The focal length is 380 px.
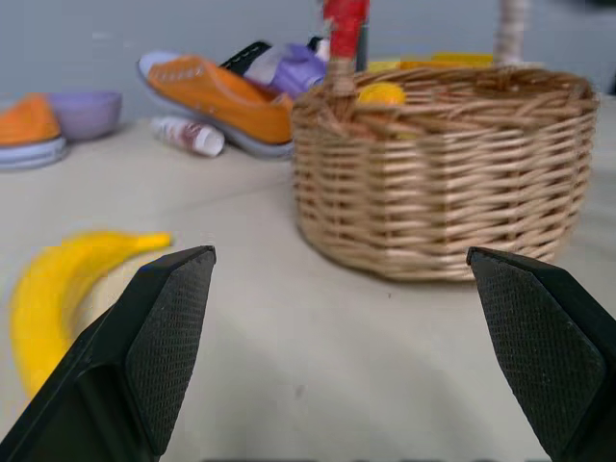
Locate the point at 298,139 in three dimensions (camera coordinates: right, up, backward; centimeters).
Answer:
(-0.6, 6.0, -24.1)

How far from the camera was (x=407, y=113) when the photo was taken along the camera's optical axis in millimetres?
186

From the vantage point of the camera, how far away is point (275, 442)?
149 millimetres

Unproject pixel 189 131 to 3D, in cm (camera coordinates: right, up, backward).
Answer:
(-14.3, 12.4, -45.6)

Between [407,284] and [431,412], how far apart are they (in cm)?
8.8

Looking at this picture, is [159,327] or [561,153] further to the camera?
[561,153]

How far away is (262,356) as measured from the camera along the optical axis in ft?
0.615

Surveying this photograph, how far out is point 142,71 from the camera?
1.634ft

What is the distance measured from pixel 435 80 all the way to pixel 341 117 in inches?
7.01

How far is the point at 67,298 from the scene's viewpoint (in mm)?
198

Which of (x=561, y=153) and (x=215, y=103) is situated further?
(x=215, y=103)

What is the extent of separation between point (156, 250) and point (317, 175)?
0.443 feet

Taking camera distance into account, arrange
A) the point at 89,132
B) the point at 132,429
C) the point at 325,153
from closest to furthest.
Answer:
the point at 132,429, the point at 325,153, the point at 89,132

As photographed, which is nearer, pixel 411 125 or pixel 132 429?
pixel 132 429

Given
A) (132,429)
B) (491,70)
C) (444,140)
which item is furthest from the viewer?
(491,70)

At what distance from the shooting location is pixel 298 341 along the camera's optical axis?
19.5cm

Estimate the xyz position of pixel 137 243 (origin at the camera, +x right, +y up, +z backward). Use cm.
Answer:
(-12.2, -0.7, -27.1)

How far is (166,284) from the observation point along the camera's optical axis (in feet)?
0.238

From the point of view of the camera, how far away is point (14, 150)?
442 millimetres

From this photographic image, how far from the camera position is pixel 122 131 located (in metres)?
0.581

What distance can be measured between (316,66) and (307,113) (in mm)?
255

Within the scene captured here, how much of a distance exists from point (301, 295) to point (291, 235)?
7.3cm

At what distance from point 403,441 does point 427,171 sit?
123 mm
